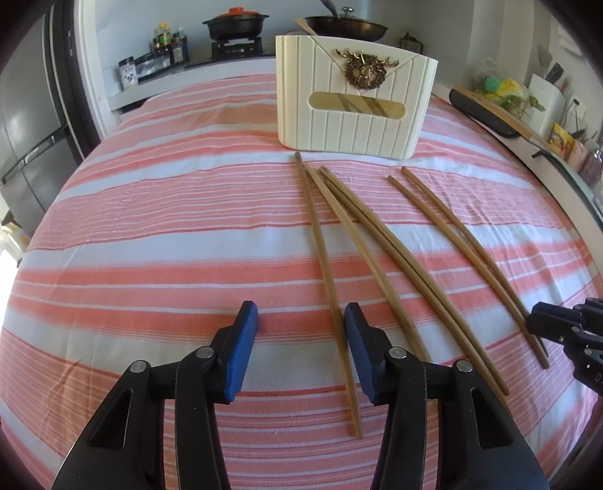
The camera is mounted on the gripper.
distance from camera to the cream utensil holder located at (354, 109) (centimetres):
19.2
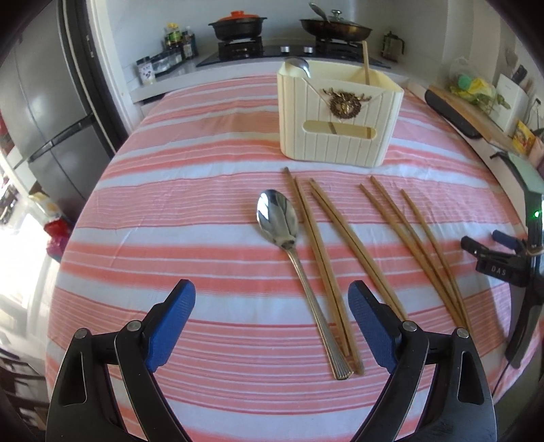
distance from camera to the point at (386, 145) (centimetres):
24.6
